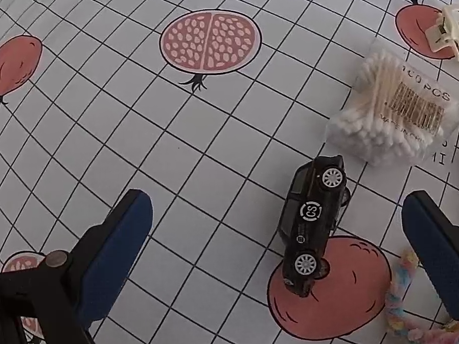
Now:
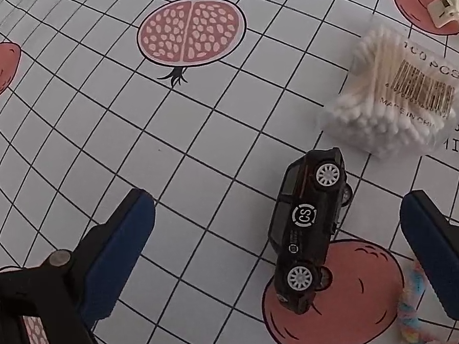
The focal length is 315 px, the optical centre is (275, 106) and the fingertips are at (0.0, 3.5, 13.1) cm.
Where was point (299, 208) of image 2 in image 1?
[306, 205]
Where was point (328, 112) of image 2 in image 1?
[334, 123]
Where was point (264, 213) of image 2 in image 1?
[273, 209]
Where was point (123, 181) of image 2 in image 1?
[144, 175]
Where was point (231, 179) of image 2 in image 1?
[244, 178]
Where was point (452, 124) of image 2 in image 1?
[439, 141]
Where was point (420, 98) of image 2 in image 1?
[413, 116]
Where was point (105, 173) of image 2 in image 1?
[127, 167]
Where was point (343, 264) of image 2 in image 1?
[339, 257]
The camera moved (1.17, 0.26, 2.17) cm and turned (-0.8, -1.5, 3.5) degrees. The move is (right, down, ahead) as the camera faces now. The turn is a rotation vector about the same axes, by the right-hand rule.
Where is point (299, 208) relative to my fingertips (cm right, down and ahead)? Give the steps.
In image 1: (306, 205)
Lens distortion: small
Corrected for the turn = (306, 205) rotated by (0.8, 1.5, -3.5) degrees = (320, 198)
Shift in x = 320 - 299 = 21 px
Pixels from centre = 320 - 275 = 45 px
Depth = (focal length * move right - pixels from centre * move ahead) / shift = (315 * 1.17 - 45 * 2.17) / 21 = (368.55 - 97.65) / 21 = 270.9 / 21 = 12.9 cm
Right of the camera ≈ 1.0 cm
Down from the camera ≈ 4.4 cm
Offset = (right, down, depth) - fingertips = (1.0, 4.4, 12.9) - (0.0, 3.5, 13.1) = (1.0, 0.9, -0.2) cm
Would the fingertips close on that exact spot? yes
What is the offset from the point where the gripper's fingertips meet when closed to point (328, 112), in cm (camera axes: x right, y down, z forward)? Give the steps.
In image 1: (334, 123)
Lens distortion: small
Corrected for the turn = (334, 123) rotated by (0.8, 1.5, -3.5) degrees = (343, 115)
Shift in x = 343 - 328 = 15 px
Pixels from centre = 343 - 275 = 68 px
Depth = (focal length * move right - pixels from centre * move ahead) / shift = (315 * 1.17 - 68 * 2.17) / 15 = (368.55 - 147.56) / 15 = 220.99 / 15 = 14.7 cm
Right of the camera = (x - centre x) * depth / focal length = (328 - 275) * 14.7 / 315 = 2.5 cm
Down from the camera = (y - centre y) * depth / focal length = (112 - 106) * 14.7 / 315 = 0.3 cm
Offset = (right, down, depth) - fingertips = (2.5, 0.3, 14.7) - (0.0, 3.5, 13.1) = (2.5, -3.2, 1.6) cm
Would the fingertips close on that exact spot? no
